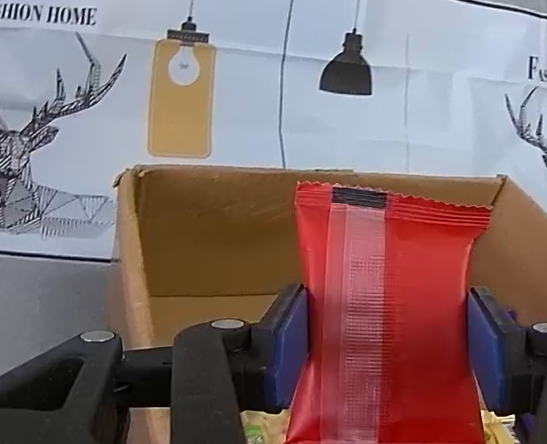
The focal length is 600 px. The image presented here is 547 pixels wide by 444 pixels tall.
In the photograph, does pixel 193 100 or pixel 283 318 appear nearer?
pixel 283 318

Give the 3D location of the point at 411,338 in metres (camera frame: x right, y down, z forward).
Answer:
(0.033, 0.029, 0.141)

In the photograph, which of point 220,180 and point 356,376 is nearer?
point 356,376

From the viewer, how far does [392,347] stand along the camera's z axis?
140mm

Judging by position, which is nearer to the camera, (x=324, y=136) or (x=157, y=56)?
(x=157, y=56)

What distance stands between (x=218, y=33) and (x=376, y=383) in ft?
1.528

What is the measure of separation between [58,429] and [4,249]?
15.33 inches

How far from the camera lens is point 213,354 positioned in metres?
0.096

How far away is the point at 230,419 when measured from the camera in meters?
0.078

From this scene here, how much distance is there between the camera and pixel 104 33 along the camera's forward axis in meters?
0.510

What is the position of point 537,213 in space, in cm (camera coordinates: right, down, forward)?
(18.4, -0.3, 39.1)

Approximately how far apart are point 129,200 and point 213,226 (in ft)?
0.249

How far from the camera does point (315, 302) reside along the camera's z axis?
0.145m

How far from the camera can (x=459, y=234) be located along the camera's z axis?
148 mm

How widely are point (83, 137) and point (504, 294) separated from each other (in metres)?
0.380

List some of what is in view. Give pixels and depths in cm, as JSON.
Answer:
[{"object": "red packet", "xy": [388, 326], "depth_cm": 14.2}]

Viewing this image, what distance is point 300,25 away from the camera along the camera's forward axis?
56.5 centimetres

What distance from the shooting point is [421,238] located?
14.9cm
